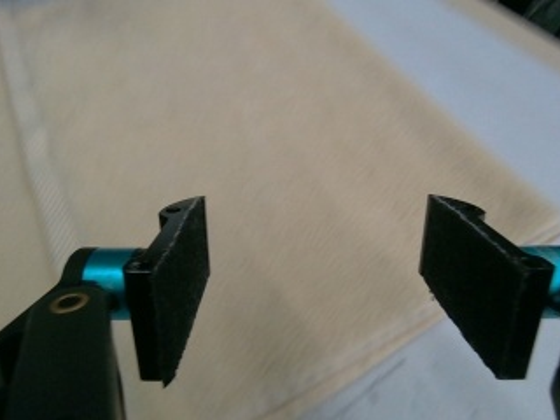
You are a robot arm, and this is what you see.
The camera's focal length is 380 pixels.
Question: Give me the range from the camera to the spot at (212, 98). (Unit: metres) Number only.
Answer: 0.270

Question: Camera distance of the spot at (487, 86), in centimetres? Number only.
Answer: 29.5

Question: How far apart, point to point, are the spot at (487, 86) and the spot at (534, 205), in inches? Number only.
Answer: 4.4

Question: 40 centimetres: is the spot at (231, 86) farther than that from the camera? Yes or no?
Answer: No

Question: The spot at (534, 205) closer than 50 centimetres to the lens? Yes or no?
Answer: Yes

